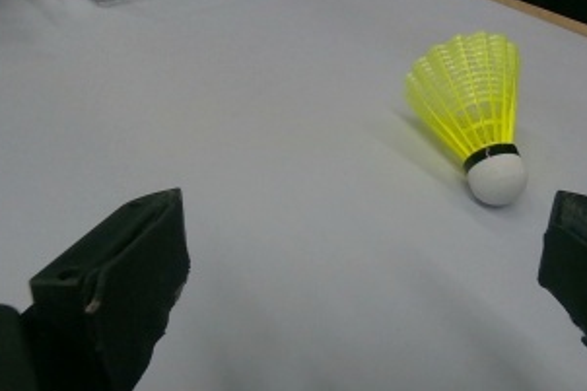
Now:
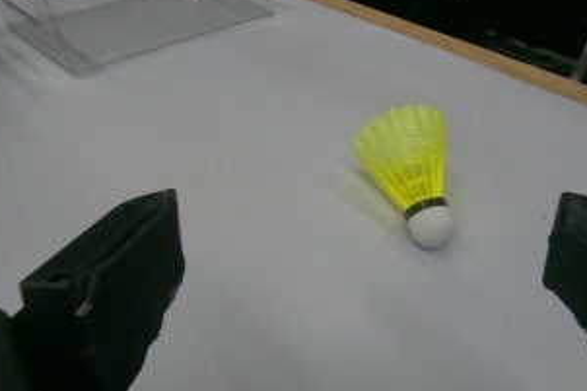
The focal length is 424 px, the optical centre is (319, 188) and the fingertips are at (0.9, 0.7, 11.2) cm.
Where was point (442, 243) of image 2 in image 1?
[508, 200]
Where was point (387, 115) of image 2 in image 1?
[451, 44]
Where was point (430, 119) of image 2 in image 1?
[503, 51]
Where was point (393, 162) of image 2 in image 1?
[455, 100]
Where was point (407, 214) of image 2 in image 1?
[467, 165]
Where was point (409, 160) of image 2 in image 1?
[475, 98]
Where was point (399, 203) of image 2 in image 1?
[458, 151]
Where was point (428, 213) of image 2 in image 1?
[494, 162]
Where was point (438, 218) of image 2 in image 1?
[506, 169]
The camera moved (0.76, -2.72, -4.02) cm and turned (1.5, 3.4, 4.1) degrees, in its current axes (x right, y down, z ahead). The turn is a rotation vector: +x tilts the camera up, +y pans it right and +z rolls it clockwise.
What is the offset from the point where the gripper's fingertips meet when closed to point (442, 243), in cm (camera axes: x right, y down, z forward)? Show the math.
In image 1: (508, 200)
Lens distortion: small
Without the rotation = (508, 200) rotated by (-1.5, -3.4, -4.1) degrees = (479, 198)
Disparity in y = 198 - 243 = -45 px
Pixels from centre = 198 - 188 = 10 px
Depth = (focal length · move down - pixels from centre · move ahead) / disparity = (424 · (-2.72) - 10 · (-4.02)) / (-45) = (-1153.28 - (-40.2)) / (-45) = -1113.08 / (-45) = 24.7 cm
Right of the camera = (x - centre x) · depth / focal length = (442 - 319) · 24.7 / 424 = 7.2 cm
Down from the camera = (y - centre y) · depth / focal length = (243 - 188) · 24.7 / 424 = 3.2 cm
Offset = (right, down, depth) - fingertips = (7.2, 3.2, 24.7) - (0.9, 0.7, 11.2) = (6.3, 2.5, 13.5) cm
Between the fingers? no
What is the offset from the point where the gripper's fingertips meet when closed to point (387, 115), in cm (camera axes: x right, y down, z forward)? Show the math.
In image 1: (451, 44)
Lens distortion: small
Without the rotation = (451, 44) rotated by (-1.5, -3.4, -4.1) degrees = (413, 50)
Disparity in y = 50 - 115 = -65 px
Pixels from centre = 50 - 188 = -138 px
Depth = (focal length · move down - pixels from centre · move ahead) / disparity = (424 · (-2.72) - (-138) · (-4.02)) / (-65) = (-1153.28 - 554.76) / (-65) = -1708.04 / (-65) = 26.3 cm
Right of the camera = (x - centre x) · depth / focal length = (387 - 319) · 26.3 / 424 = 4.2 cm
Down from the camera = (y - centre y) · depth / focal length = (115 - 188) · 26.3 / 424 = -4.5 cm
Offset = (right, down, depth) - fingertips = (4.2, -4.5, 26.3) - (0.9, 0.7, 11.2) = (3.3, -5.2, 15.1) cm
Between the fingers? no
